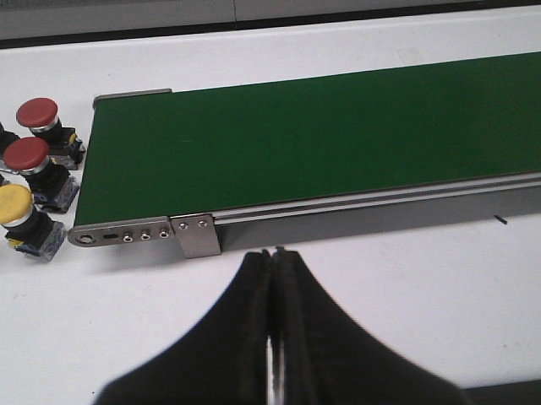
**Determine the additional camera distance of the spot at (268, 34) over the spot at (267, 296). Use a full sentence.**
Taking the spot at (267, 296) as the reference, the spot at (268, 34) is farther away by 19.4 in.

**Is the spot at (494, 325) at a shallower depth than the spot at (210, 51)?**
yep

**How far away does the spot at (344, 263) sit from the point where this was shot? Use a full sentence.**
Along the camera's viewing axis, the spot at (344, 263) is 15.0 in out.

